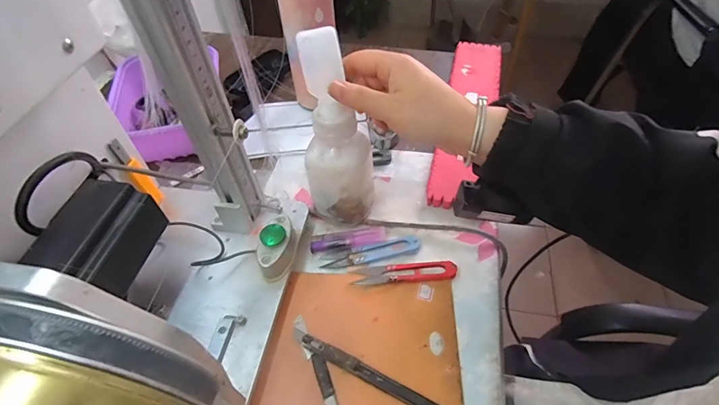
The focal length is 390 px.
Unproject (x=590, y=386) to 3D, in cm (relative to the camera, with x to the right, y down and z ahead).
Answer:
(18.6, 14.8, 30.8)

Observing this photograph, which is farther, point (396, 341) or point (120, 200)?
point (396, 341)

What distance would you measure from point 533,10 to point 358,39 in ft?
2.69

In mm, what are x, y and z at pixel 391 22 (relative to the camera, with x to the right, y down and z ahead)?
(159, -871, 1890)

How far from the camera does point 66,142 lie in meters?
0.33

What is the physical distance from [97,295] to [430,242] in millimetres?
307

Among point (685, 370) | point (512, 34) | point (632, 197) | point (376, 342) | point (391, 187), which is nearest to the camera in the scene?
point (685, 370)

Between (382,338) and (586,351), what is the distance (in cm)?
27.0

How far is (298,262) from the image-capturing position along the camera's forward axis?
0.40 metres

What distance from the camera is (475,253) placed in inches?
15.70

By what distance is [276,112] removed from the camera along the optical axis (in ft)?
1.82

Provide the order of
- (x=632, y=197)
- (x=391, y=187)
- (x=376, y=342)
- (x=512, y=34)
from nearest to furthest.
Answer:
(x=632, y=197) → (x=376, y=342) → (x=391, y=187) → (x=512, y=34)

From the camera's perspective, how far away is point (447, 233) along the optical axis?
0.41 meters

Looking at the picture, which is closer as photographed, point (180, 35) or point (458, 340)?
point (180, 35)

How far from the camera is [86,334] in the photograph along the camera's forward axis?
0.15 m

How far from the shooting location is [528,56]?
78.94 inches

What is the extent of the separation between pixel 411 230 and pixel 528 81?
6.722 feet

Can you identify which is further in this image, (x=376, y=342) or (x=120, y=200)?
(x=376, y=342)

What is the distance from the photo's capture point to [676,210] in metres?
0.27

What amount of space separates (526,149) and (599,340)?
11.72 inches

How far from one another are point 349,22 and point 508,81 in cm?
93.2

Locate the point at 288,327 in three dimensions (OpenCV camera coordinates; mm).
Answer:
(-64, 112, 355)

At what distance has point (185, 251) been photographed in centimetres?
40.8
